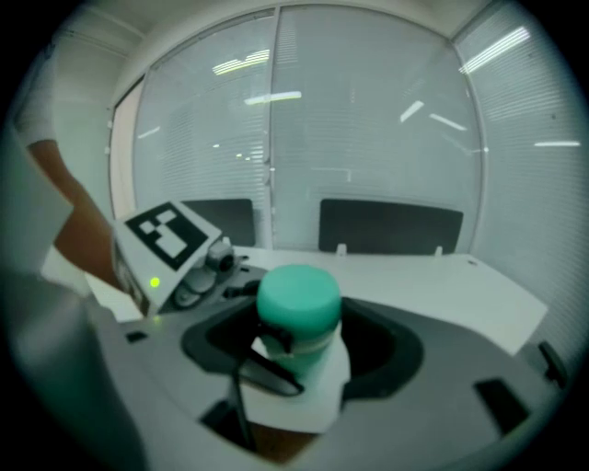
**Estimate how far from the lens the spot at 415,214 is. (Unit: cm)**
51.5

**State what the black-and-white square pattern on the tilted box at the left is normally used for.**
It is a marker that lets a camera track position and orientation.

**How far is the spot at 183,245 from where the picture was taken, in cm?**
8.7

**Checking: how far is the teal lid near 298,298 from my camera right now, in cm?**
7.7

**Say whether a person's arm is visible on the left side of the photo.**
Yes, an arm is visible.

**Find the distance between the spot at 252,145 and the camera. (Unit: cm)**
56.6

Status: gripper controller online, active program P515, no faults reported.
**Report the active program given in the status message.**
The active program is P515.

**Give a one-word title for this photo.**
Gripping

